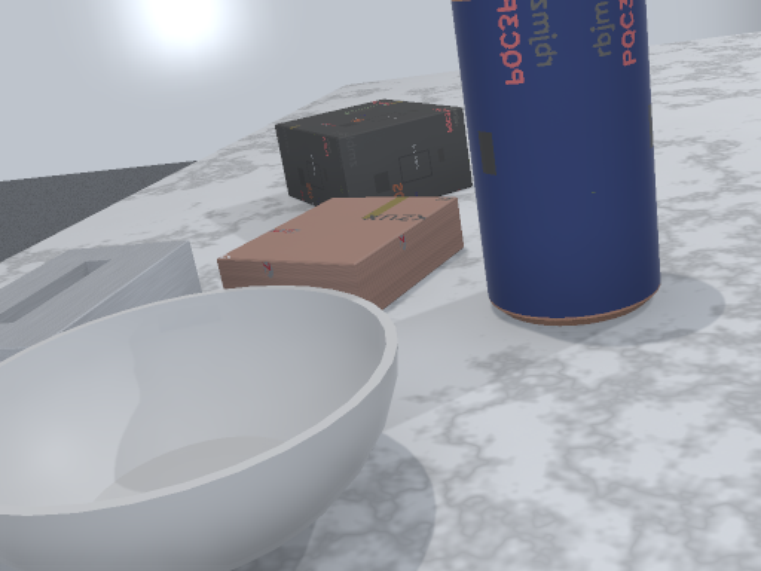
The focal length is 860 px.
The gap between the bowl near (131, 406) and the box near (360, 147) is 21.7 cm.
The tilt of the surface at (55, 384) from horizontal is 69 deg.
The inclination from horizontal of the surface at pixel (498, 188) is 90 deg.
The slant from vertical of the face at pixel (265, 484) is 9 deg.
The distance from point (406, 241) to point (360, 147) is 13.1 cm.
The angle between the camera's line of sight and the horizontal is 20 deg.
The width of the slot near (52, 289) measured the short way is 1.2 cm.
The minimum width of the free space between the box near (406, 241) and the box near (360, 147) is 4.2 cm.
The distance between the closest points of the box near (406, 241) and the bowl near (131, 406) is 6.7 cm.
